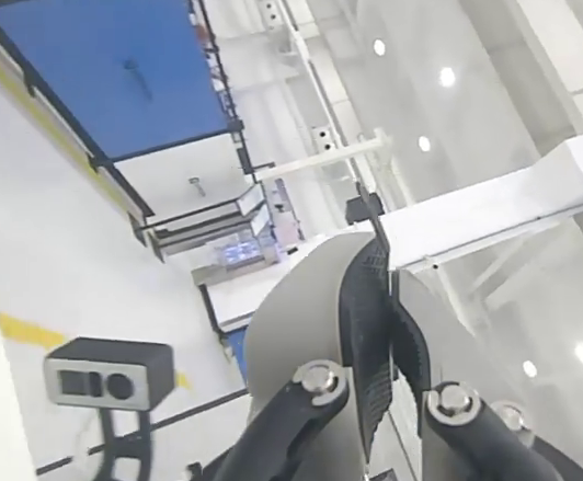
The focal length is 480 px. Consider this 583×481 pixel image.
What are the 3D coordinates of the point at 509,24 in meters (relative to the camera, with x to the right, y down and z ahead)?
(1.882, -1.834, 3.880)

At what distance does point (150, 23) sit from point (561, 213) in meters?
3.089

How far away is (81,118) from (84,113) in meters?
0.037

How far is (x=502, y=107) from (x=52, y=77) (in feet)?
11.145

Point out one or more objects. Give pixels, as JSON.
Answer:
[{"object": "zip tie", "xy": [364, 210]}]

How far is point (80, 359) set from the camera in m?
0.308

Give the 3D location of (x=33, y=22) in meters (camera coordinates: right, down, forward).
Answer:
(-0.903, -0.799, 2.030)

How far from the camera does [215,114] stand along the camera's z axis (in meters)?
2.672

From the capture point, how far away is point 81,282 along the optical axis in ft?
6.828

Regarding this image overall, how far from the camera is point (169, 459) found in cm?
109.1

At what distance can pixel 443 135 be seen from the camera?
15.055 feet

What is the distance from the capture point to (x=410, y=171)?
197.53 inches

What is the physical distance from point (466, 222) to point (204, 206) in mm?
1876

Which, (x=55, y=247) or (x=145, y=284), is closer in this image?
(x=55, y=247)

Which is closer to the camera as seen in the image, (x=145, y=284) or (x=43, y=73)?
(x=43, y=73)

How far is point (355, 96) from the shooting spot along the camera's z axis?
5.206 m

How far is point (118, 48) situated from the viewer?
2.206 meters

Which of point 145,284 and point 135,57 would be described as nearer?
point 135,57
